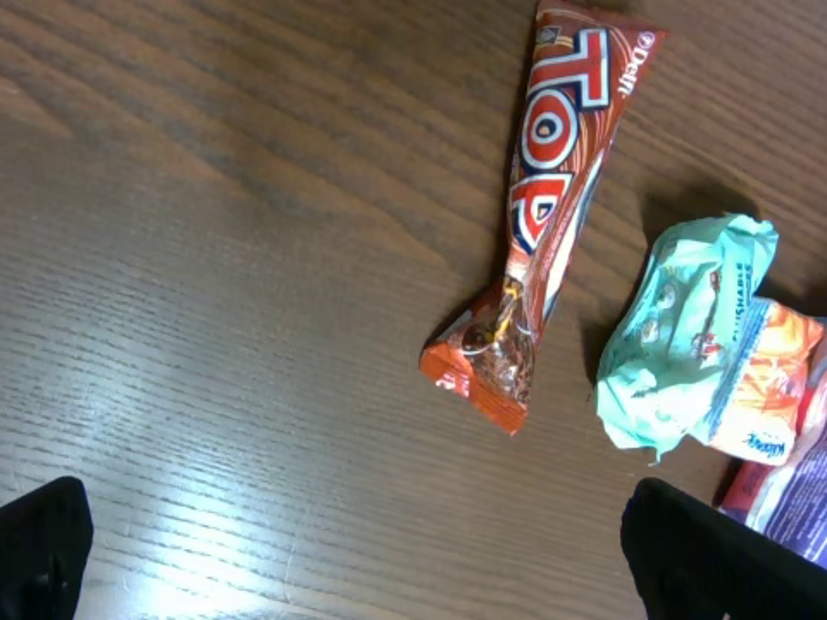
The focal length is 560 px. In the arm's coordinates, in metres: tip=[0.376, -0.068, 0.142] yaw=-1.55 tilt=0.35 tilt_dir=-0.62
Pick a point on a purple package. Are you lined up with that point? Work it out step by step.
Purple package: pixel (820, 502)
Where the gripper would land: (277, 327)
Offset right in the image ≈ 0.257 m
Offset up in the image ≈ -0.086 m
Image right, in the arm's axes = (cos(yaw), sin(yaw)) = (cos(-1.55), sin(-1.55)) = (0.021, -1.000)
Image up, in the arm's axes = (-sin(yaw), cos(yaw)) = (1.000, 0.021)
Move = offset right × image right + offset up × image up = 0.257 × (0.021, -1.000) + (-0.086) × (1.000, 0.021) = (-0.081, -0.259) m
Target = tip + move = (0.376, -0.068) + (-0.081, -0.259) = (0.295, -0.327) m
Distance to move = √((-0.081)² + (-0.259)²) = 0.271 m
Lined up (within 0.02 m)? 0.271 ≥ 0.02, so no
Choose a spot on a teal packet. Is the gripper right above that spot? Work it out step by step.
Teal packet: pixel (671, 352)
Where the gripper would land: (277, 327)
Offset right in the image ≈ 0.167 m
Offset up in the image ≈ -0.008 m
Image right, in the arm's axes = (cos(yaw), sin(yaw)) = (cos(-1.55), sin(-1.55)) = (0.021, -1.000)
Image up, in the arm's axes = (-sin(yaw), cos(yaw)) = (1.000, 0.021)
Move = offset right × image right + offset up × image up = 0.167 × (0.021, -1.000) + (-0.008) × (1.000, 0.021) = (-0.004, -0.167) m
Target = tip + move = (0.376, -0.068) + (-0.004, -0.167) = (0.372, -0.235) m
Distance to move = √((-0.004)² + (-0.167)²) = 0.167 m
Lined up (within 0.02 m)? 0.167 ≥ 0.02, so no
